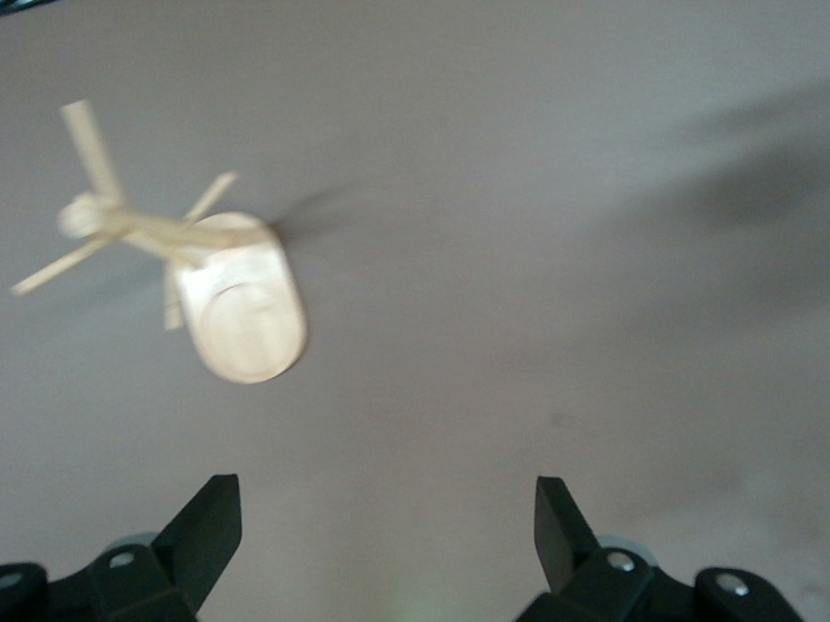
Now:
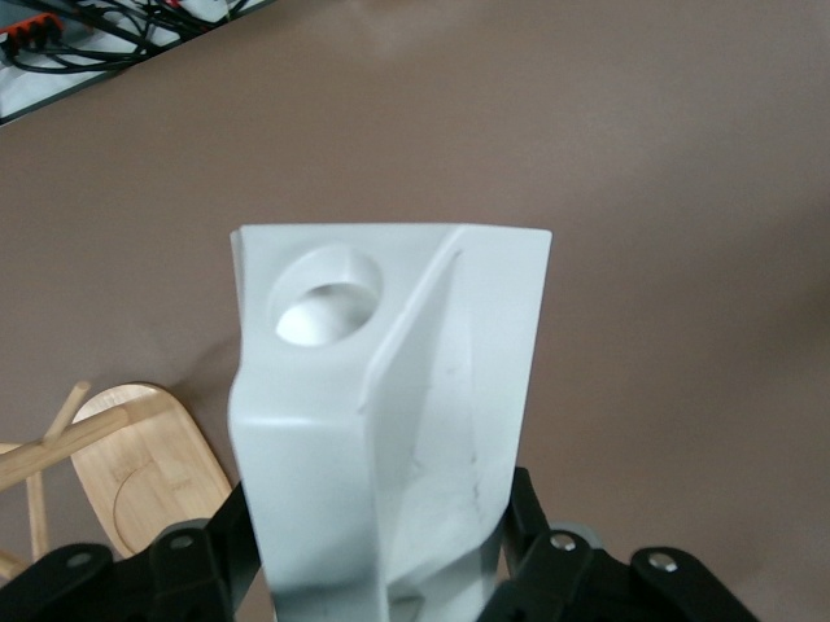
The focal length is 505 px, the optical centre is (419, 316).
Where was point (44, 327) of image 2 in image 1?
[174, 152]
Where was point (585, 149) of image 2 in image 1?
[665, 86]
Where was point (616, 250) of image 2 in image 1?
[674, 182]
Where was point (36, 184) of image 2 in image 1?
[190, 27]
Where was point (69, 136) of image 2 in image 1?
out of view
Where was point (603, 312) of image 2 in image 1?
[651, 234]
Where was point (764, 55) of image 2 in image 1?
out of view
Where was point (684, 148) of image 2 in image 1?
[754, 101]
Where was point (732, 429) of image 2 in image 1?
[744, 361]
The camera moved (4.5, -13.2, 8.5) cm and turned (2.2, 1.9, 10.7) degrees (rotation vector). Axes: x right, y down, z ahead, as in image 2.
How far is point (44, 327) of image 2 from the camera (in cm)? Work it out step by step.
Same point in image 1: (174, 152)
Lens distortion: small
With the camera's turn undone = (174, 152) rotated by (-2.2, -1.9, -10.7) degrees = (131, 220)
Shift in y = 220 − 327 = -107 px
Pixels from centre = 220 − 316 = -96 px
Depth = (focal length × move down − pixels from centre × move ahead) / shift = (505 × (-13.2) − (-96) × 8.5) / (-107) = (-6666 − (-816)) / (-107) = -5850 / (-107) = 54.7 cm
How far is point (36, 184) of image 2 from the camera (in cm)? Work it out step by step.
Same point in image 1: (190, 27)
Lens distortion: small
With the camera's turn undone = (190, 27) rotated by (-2.2, -1.9, -10.7) degrees = (126, 96)
Shift in x = 126 − 36 = 90 px
Pixels from centre = 126 − 419 = -293 px
Depth = (focal length × move right − pixels from centre × move ahead) / shift = (505 × 4.5 − (-293) × 8.5) / 90 = (2272.5 − (-2490.5)) / 90 = 4763 / 90 = 52.9 cm
